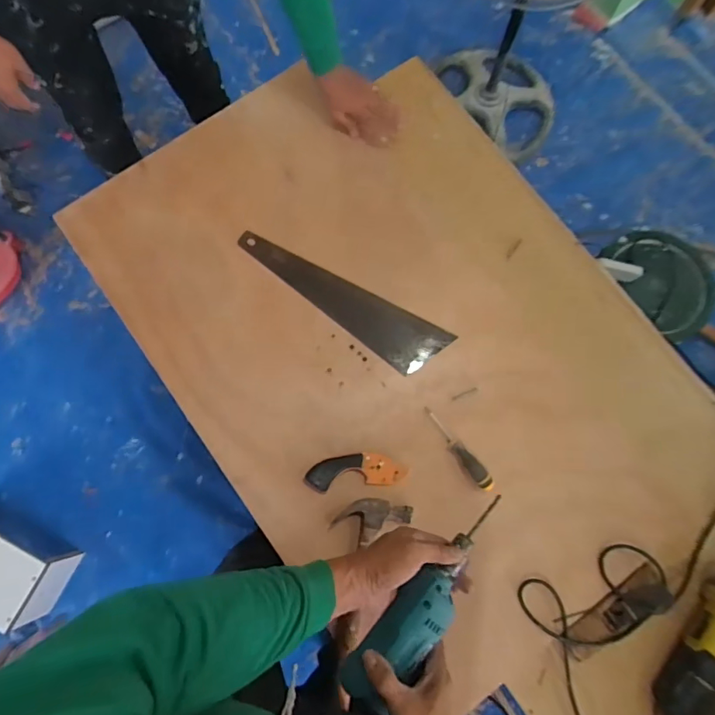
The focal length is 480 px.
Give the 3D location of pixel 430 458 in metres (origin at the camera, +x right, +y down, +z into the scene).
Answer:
(0.124, 0.173, 0.823)

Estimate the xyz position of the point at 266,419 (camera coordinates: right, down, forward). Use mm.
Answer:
(-159, 109, 837)

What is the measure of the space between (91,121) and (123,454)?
0.924 metres

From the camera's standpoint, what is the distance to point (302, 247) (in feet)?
3.112

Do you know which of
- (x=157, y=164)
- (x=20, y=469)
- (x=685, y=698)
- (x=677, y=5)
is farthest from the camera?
(x=677, y=5)

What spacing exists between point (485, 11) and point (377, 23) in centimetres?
39.5

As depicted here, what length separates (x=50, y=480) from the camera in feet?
4.755

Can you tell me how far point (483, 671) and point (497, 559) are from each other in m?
0.176

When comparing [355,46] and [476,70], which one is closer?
[476,70]

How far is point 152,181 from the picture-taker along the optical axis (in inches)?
36.24

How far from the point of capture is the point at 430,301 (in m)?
0.923

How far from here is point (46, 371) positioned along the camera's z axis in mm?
1520

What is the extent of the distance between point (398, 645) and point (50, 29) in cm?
119.4

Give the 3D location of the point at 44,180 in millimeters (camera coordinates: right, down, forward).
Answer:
(-1094, -619, 1679)

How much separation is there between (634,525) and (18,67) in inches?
55.01

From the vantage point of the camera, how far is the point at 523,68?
5.259ft

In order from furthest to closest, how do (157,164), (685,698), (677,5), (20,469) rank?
(677,5) > (20,469) > (157,164) > (685,698)

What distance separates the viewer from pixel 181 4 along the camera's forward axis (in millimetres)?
1015

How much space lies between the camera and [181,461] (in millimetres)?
1479

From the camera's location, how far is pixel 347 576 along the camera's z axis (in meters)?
0.510

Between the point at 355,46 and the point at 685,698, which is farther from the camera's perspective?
the point at 355,46

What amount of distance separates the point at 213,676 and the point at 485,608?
0.541 metres
